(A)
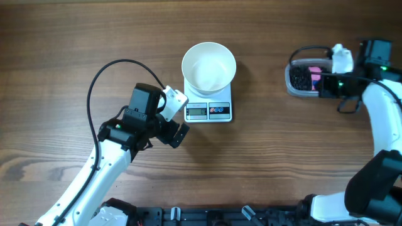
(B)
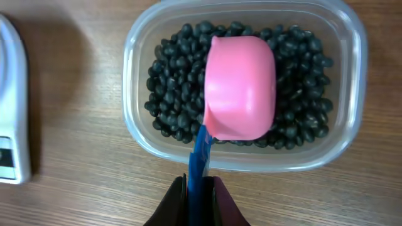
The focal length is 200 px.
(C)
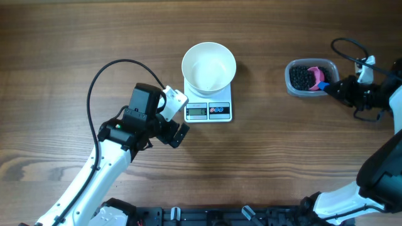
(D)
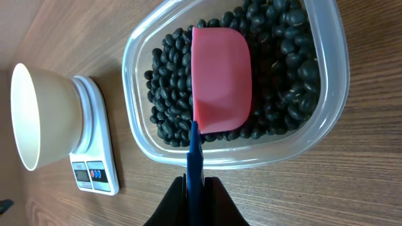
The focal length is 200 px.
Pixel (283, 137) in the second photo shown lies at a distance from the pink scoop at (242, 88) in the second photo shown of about 56 millimeters.
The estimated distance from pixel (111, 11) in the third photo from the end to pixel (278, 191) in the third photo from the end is 268 millimeters.
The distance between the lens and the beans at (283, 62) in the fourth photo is 118 millimeters.
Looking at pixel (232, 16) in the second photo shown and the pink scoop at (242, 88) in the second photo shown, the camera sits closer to the pink scoop at (242, 88) in the second photo shown.
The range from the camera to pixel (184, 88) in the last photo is 154 millimeters.
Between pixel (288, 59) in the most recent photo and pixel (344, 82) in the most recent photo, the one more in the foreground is pixel (344, 82) in the most recent photo.
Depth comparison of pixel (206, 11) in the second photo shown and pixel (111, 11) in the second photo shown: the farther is pixel (111, 11) in the second photo shown.
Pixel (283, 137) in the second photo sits 148 millimeters from the camera.
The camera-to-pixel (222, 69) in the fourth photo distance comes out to 121 millimeters.
